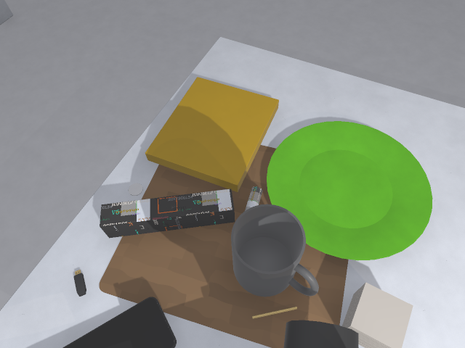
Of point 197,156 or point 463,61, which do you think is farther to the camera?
point 463,61

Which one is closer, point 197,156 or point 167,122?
point 197,156

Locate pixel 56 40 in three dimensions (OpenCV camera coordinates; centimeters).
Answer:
(-94.2, -71.7, 187.9)

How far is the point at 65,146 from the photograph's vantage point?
1485mm

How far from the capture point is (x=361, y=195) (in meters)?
0.575

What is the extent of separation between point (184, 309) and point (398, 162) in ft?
1.382

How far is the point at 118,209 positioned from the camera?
52.5 cm

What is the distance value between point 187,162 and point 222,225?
0.126 m

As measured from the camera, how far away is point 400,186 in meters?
0.577

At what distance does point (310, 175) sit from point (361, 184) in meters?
0.084

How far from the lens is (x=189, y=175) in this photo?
1.997 ft

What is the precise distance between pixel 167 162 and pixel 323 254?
295 mm

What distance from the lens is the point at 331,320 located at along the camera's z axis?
47.7cm

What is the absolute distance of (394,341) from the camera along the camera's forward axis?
409mm

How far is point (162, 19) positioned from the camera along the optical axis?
1.952 meters

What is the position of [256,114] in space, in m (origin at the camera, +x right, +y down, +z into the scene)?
(0.045, -0.111, 0.650)

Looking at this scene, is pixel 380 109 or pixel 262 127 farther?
pixel 380 109
